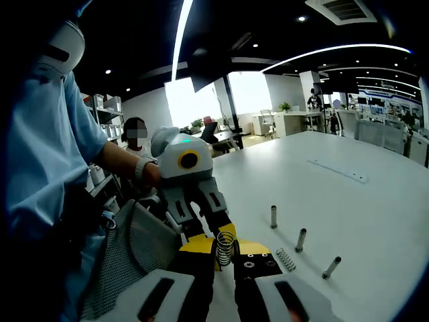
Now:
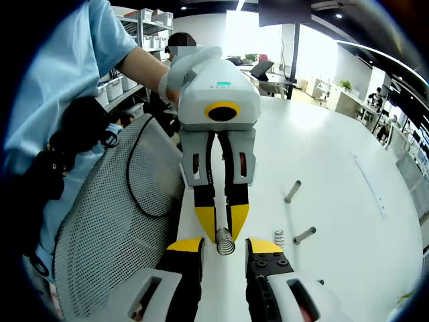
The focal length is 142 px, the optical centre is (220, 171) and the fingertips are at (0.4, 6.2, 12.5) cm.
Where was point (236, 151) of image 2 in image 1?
[206, 193]
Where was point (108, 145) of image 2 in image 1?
[108, 228]
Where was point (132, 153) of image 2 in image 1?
[129, 234]
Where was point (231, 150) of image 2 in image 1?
[203, 194]
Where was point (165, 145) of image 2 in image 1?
[154, 224]
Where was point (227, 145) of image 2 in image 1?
[199, 193]
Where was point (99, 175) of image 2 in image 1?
[107, 254]
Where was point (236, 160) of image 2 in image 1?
[209, 198]
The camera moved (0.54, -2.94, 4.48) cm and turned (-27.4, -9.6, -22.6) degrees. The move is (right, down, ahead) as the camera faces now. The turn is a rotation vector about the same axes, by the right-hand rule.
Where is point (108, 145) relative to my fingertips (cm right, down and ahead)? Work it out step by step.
Same point in image 1: (108, 228)
Lens distortion: too large to triangulate
Depth ≈ 16.0 cm
Right of the camera ≈ -16.7 cm
Down from the camera ≈ -3.9 cm
From the fingertips = (right, down, depth) - fingertips = (-16.7, -3.9, 16.0) - (0.4, 6.2, 12.5) = (-17.1, -10.1, 3.5) cm
Would the fingertips close on that exact spot? no
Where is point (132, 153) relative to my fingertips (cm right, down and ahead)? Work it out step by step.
Same point in image 1: (129, 234)
Lens distortion: too large to triangulate
Depth ≈ 21.0 cm
Right of the camera ≈ -15.3 cm
Down from the camera ≈ -3.0 cm
From the fingertips = (right, down, depth) - fingertips = (-15.3, -3.0, 21.0) - (0.4, 6.2, 12.5) = (-15.7, -9.2, 8.5) cm
Would the fingertips close on that exact spot? no
